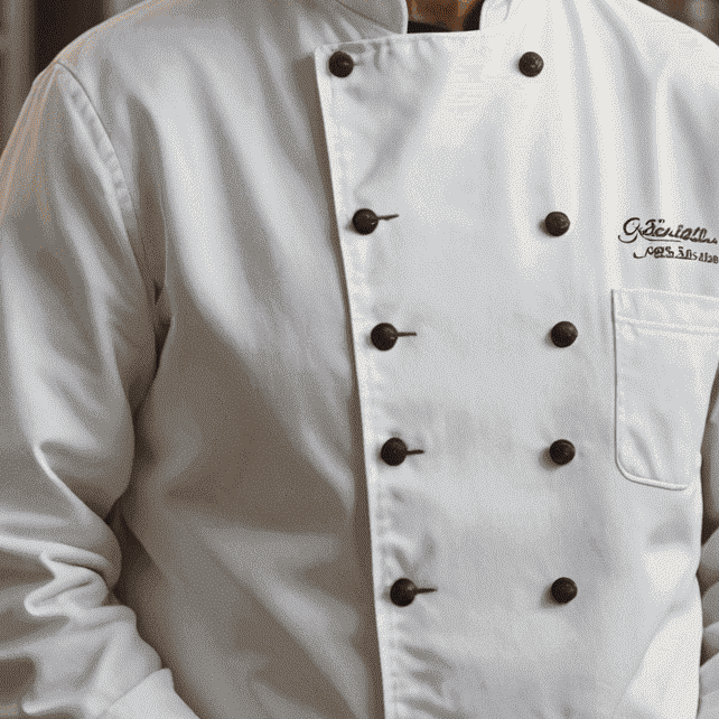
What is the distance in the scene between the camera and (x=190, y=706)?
1.50 m

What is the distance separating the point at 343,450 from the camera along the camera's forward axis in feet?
4.83

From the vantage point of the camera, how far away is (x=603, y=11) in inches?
64.7

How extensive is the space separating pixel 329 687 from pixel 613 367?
0.29 meters

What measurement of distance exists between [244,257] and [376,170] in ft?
0.37

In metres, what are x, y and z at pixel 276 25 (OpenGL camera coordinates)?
(-0.06, 0.24, -1.56)

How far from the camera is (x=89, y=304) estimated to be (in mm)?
1445

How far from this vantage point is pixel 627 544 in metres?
1.52

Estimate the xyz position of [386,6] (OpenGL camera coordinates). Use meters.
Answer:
(0.02, 0.25, -1.54)

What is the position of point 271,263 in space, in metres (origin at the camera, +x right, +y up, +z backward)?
(-0.06, 0.07, -1.49)

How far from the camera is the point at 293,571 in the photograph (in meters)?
1.48

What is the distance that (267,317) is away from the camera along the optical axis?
1.48 metres

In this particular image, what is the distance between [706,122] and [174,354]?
1.44 feet

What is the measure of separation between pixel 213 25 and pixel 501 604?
0.46m

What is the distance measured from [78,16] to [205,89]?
310 cm

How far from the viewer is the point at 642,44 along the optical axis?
1.63 m

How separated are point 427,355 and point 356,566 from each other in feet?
0.49

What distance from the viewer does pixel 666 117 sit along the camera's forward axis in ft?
5.24
